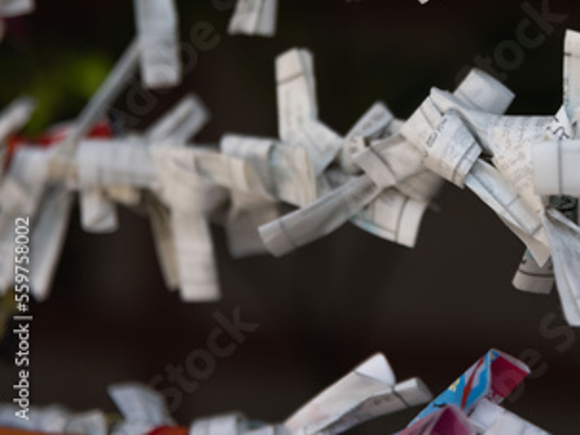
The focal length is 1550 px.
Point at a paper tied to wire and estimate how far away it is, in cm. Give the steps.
Position in the image: (385, 179)
Endpoints: (272, 253), (510, 92)
Apparent span = √((510 - 272)² + (253 - 92)²) = 287 px
Actual span ≈ 9.6 cm
Distance from the camera = focal length × actual span / apparent span = 1550 × 9.6 / 287 = 51.8 cm
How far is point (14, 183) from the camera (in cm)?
65.9
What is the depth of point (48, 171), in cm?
64.8
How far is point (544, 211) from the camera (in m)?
0.456
